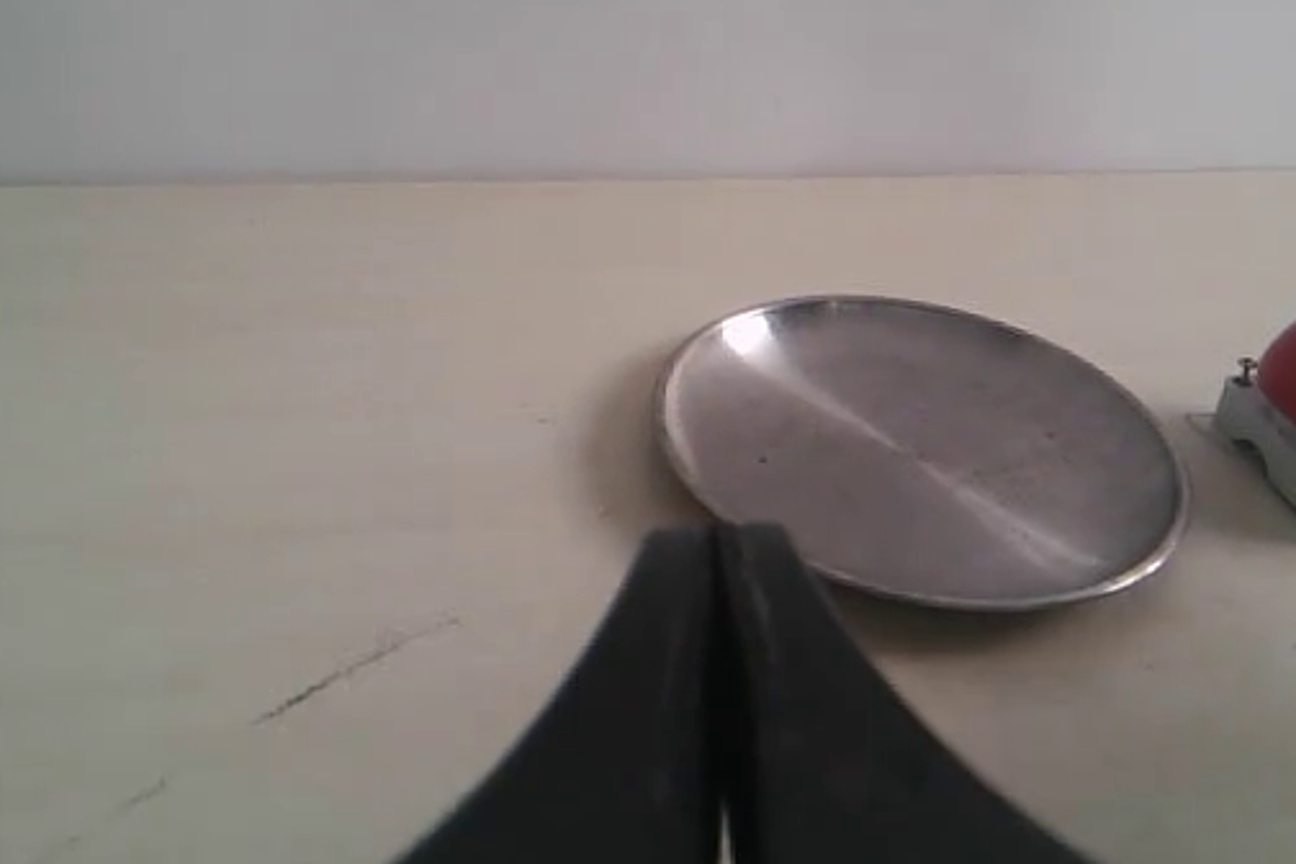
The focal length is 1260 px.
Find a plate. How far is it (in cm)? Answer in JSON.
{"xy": [950, 461], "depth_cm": 49.2}
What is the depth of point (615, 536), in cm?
44.0
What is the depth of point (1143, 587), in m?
0.44
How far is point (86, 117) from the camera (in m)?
0.64
